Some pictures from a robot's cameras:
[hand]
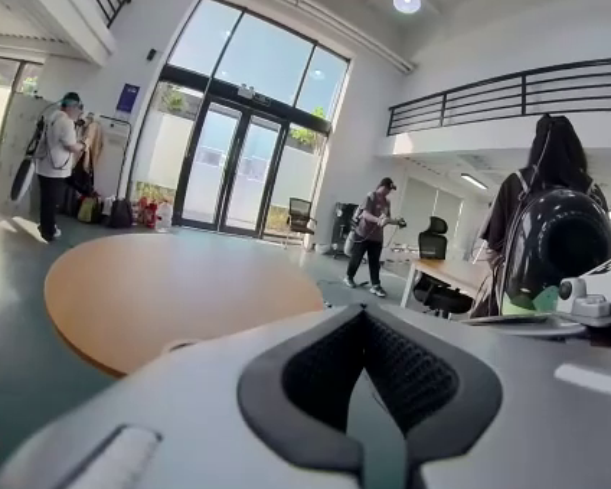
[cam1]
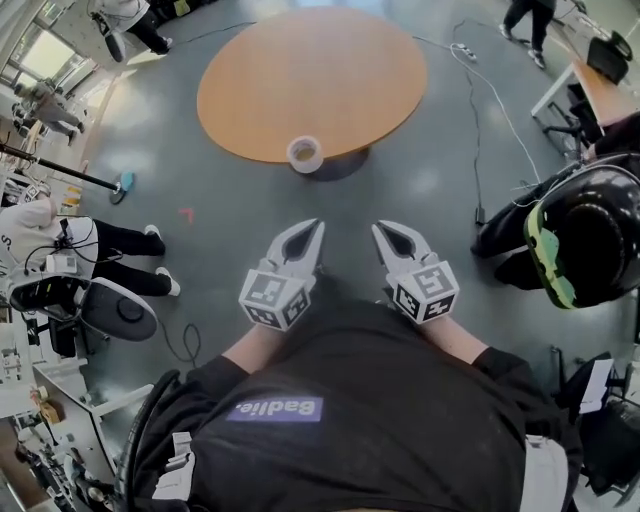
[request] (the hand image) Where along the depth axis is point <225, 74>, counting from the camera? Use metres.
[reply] 3.33
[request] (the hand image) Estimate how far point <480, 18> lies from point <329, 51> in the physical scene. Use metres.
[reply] 3.34
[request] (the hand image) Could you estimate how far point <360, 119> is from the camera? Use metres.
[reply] 4.11
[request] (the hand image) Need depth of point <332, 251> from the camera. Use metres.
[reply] 4.47
